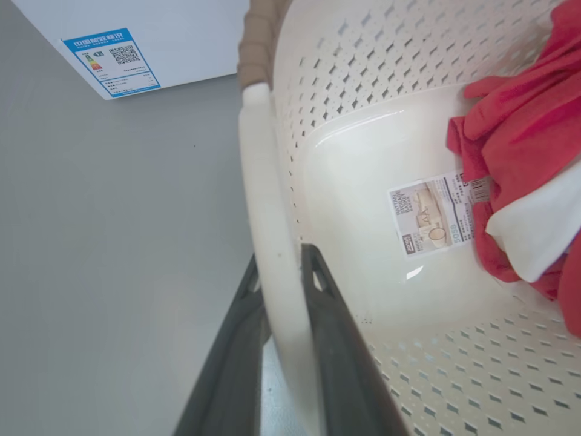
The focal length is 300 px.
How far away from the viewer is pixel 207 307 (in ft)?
1.29

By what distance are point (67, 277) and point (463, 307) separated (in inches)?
17.96

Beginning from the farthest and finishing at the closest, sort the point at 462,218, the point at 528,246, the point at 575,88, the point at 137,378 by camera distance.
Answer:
the point at 137,378 → the point at 462,218 → the point at 528,246 → the point at 575,88

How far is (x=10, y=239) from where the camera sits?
0.38 m

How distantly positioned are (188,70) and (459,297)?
39.9cm

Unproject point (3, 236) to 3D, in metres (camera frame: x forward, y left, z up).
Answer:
(0.381, 0.385, -0.025)

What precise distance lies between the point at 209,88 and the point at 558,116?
0.41m

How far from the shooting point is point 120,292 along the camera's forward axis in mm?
386

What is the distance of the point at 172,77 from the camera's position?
0.38m

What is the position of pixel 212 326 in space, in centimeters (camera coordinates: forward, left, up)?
(39.0, 10.2, -14.3)

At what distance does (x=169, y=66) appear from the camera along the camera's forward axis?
362 mm

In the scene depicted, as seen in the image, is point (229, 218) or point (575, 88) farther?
point (229, 218)

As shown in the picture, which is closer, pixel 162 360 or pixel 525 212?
pixel 525 212

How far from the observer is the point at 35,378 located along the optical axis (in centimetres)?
35.9

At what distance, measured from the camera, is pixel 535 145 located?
17.7 cm

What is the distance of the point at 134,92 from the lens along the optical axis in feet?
1.30

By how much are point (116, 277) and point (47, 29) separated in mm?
287

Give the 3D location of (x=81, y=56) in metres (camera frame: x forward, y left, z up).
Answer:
(0.312, 0.232, 0.179)

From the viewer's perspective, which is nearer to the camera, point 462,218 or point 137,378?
point 462,218

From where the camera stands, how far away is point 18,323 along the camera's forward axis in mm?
367

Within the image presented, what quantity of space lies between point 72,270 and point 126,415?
19.7 centimetres

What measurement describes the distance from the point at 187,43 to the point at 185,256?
0.26 meters

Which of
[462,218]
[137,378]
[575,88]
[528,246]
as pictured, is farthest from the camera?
[137,378]
